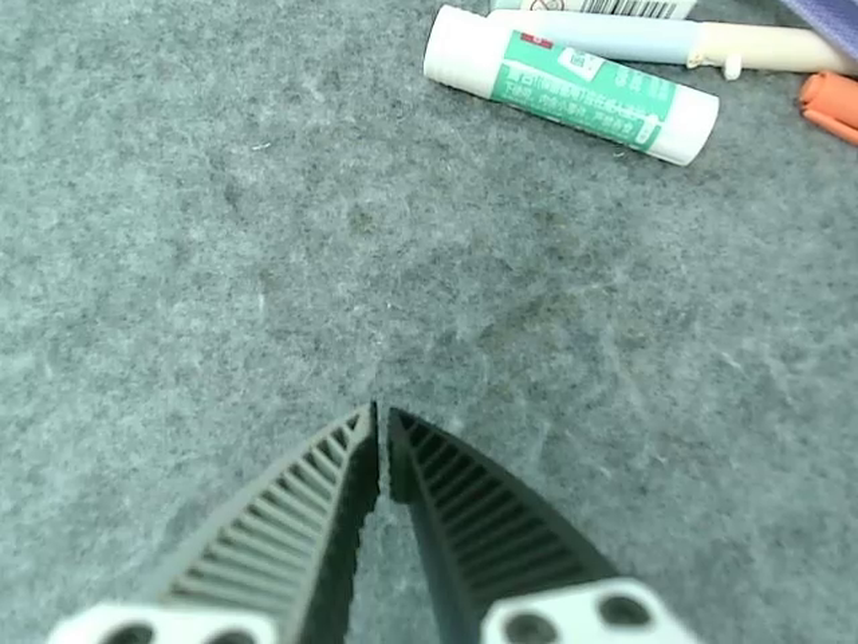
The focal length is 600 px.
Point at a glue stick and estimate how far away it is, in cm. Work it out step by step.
Pixel: (569, 83)
Opposite edges: (430, 39), (709, 135)
Size in pixels = √((709 − 430)² + (135 − 39)²) = 295 px
True size ≈ 8.1 cm
Depth = focal length × true size / size in pixels = 600 × 8.1 / 295 = 16.5 cm
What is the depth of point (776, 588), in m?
0.147
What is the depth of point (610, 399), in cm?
15.7
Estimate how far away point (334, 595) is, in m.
0.090
